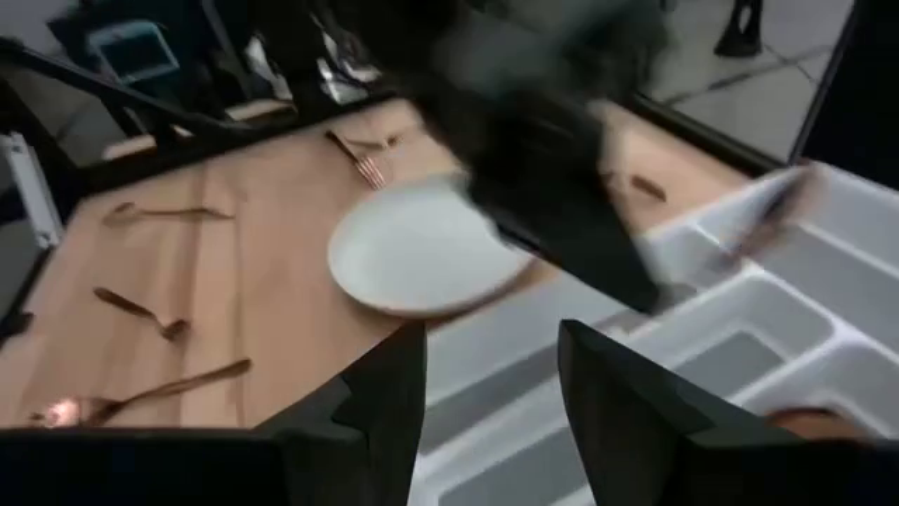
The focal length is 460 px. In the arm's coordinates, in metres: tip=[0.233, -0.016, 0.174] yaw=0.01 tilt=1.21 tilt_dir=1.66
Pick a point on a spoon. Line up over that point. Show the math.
Spoon: pixel (76, 412)
Going straight down, the gripper lands: below the image
Error right in the image ≈ -0.353 m
Error up in the image ≈ 0.115 m
Image right, in the arm's axes = (cos(yaw), sin(yaw)) = (cos(0.01), sin(0.01)) = (1.000, 0.010)
Image up, in the arm's axes = (-sin(yaw), cos(yaw)) = (-0.010, 1.000)
Move = error right · image right + error up · image up = -0.353 · (1.000, 0.010) + 0.115 · (-0.010, 1.000) = (-0.354, 0.111) m
Target = tip + move = (0.233, -0.016) + (-0.354, 0.111) = (-0.121, 0.095) m
Distance to move = √((-0.354)² + 0.111²) = 0.371 m
Lined up before moving (within 0.02 m)? 0.371 ≥ 0.02, so no
